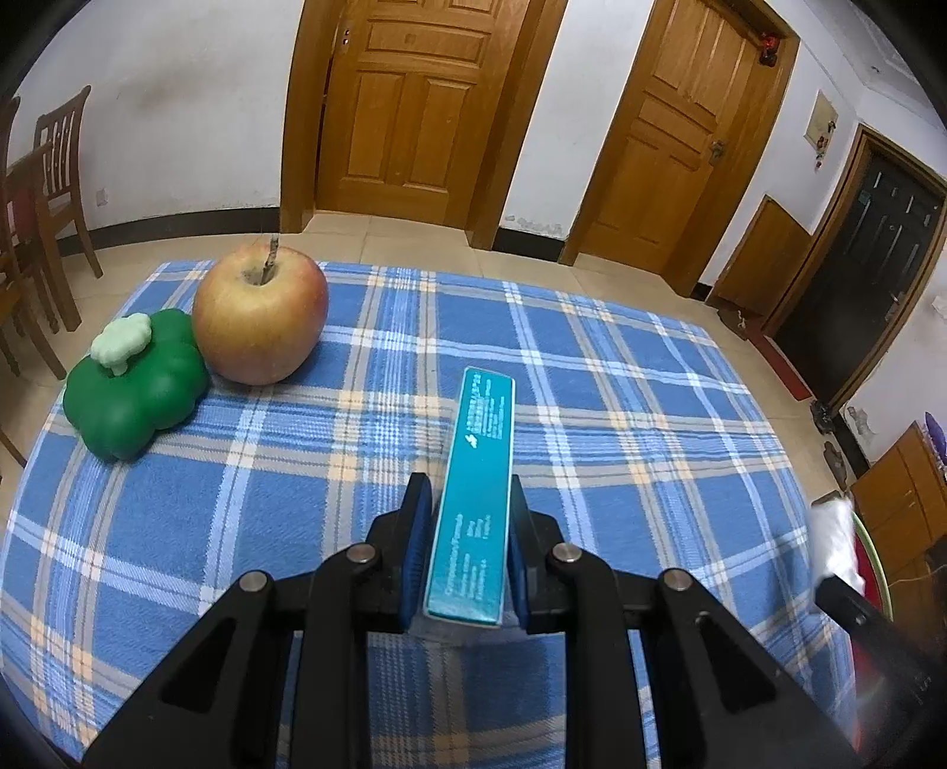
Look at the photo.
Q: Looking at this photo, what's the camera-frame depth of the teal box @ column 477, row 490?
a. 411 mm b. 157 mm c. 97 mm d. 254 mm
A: c
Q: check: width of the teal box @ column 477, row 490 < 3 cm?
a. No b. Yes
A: b
